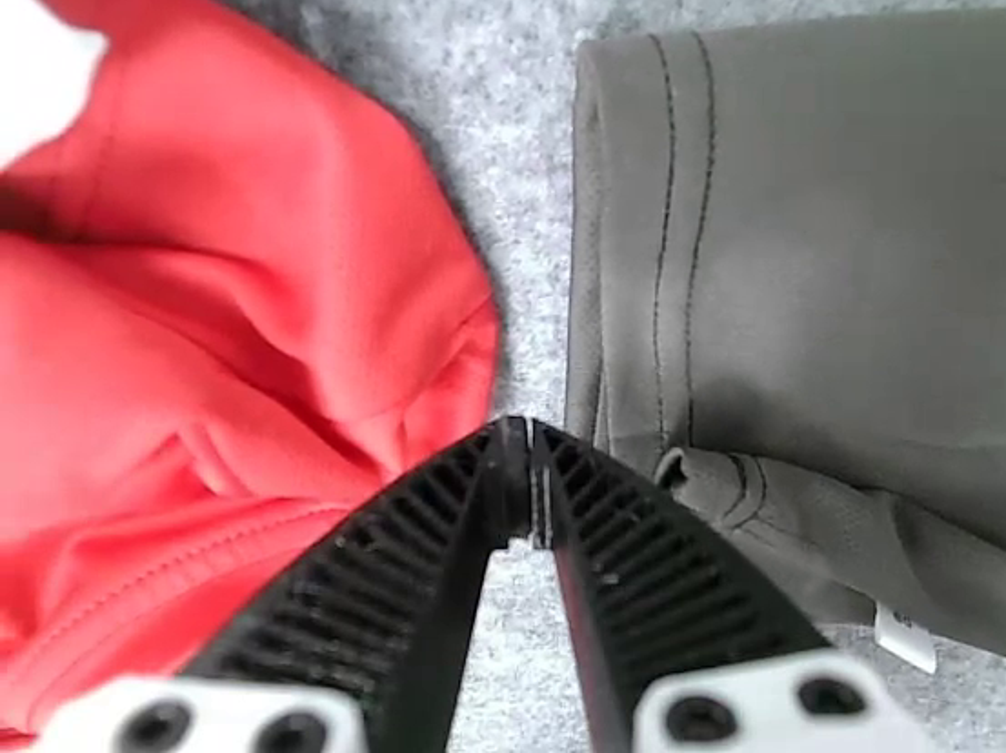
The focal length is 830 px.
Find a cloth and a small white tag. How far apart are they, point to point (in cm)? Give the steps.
Cloth: at (866, 293), depth ≈ 16.1 cm
Small white tag: at (895, 630), depth ≈ 18.0 cm
Offset across the image ≈ 7.4 cm
Depth offset = 18.0 - 16.1 = 1.9 cm
Total distance = √(offset across the image² + depth offset²) = √(7.4² + 1.9²) = 7.6 cm
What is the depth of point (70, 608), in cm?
17.4
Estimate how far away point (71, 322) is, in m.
0.123
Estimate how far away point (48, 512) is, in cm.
12.3
